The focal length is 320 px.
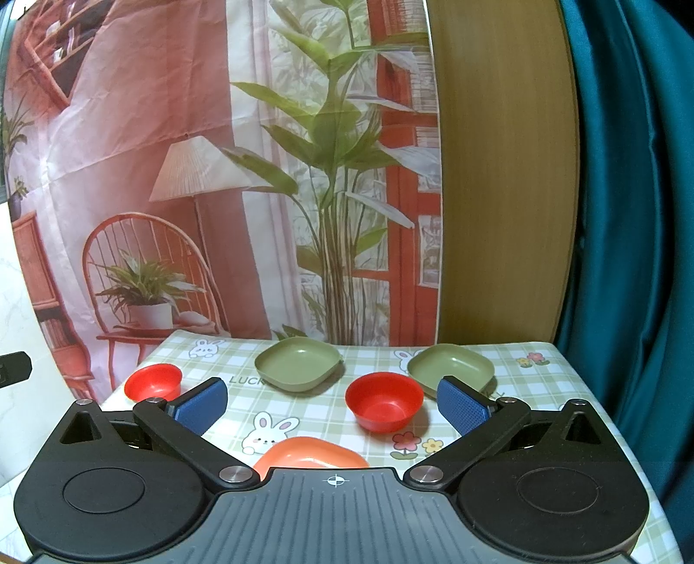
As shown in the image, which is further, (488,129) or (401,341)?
(401,341)

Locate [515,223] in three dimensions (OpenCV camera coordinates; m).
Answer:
(0.380, -0.166, 0.584)

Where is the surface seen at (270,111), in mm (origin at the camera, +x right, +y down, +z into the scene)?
(-118, -362, 529)

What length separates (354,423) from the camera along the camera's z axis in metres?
0.482

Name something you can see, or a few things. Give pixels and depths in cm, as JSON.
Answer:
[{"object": "table", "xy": [534, 382], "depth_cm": 51.4}, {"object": "orange plate", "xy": [310, 452], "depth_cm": 38.6}, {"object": "wooden panel", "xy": [503, 182], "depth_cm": 55.8}]

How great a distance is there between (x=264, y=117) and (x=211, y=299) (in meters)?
0.437

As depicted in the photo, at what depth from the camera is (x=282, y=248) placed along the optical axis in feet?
2.178

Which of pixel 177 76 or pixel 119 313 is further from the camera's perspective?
pixel 119 313

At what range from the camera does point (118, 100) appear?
50.2 centimetres

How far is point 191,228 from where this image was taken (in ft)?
2.131

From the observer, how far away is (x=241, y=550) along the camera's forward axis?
0.037 m

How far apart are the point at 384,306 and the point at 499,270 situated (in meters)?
0.267

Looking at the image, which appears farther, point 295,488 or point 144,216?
point 144,216

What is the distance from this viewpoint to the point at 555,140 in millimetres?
480

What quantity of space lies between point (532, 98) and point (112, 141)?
0.910 metres

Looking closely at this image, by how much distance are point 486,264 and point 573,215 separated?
231mm

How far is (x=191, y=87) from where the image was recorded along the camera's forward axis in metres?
0.502

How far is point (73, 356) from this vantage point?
0.822 meters
